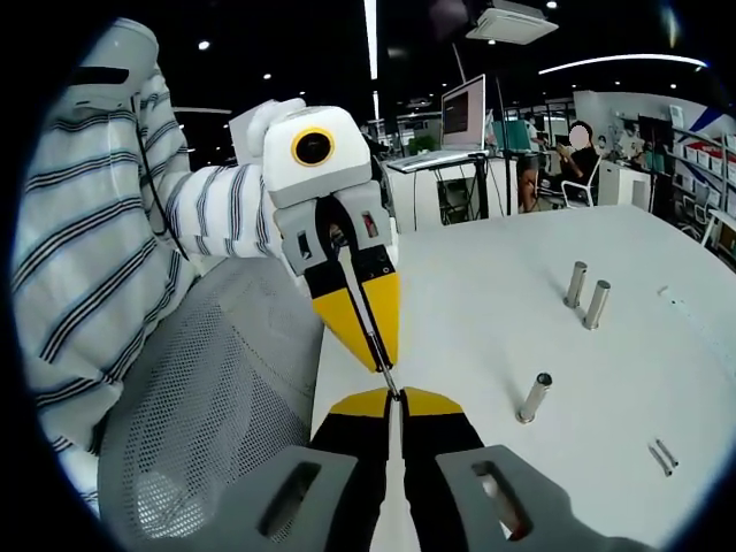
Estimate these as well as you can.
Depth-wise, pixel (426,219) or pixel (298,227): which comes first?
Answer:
pixel (298,227)
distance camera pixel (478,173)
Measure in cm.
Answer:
~78.3 cm
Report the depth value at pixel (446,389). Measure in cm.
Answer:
~22.7 cm
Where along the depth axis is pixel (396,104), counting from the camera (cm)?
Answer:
~415.6 cm
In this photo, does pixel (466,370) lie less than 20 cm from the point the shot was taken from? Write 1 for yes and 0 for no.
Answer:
0
